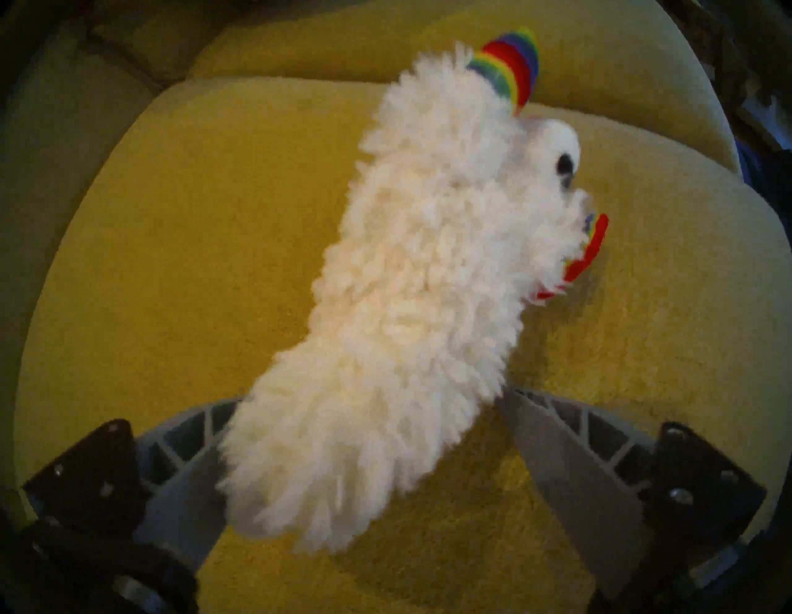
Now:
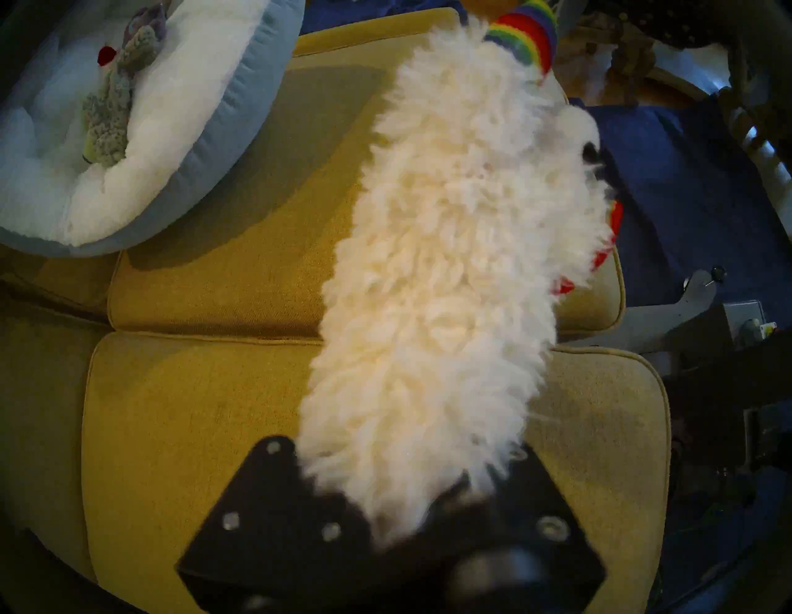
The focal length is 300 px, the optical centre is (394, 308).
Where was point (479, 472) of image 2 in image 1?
moved
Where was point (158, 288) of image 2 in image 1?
[262, 39]
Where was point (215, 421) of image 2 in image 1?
[297, 112]
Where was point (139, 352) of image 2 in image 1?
[218, 80]
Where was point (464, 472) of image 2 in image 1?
moved
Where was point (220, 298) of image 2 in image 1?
[332, 45]
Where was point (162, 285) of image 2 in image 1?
[267, 36]
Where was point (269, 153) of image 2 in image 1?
out of view
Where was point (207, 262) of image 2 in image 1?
[329, 17]
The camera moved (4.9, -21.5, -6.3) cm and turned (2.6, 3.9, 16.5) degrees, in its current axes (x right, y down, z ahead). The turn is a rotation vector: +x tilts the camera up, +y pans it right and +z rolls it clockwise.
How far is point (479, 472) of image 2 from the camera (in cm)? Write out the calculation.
In image 1: it moved, so can't triangulate
Depth ~ 6.3 cm
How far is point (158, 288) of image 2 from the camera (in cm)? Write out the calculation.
In image 1: (262, 39)
Lens distortion: too large to triangulate
Depth ~ 35.0 cm
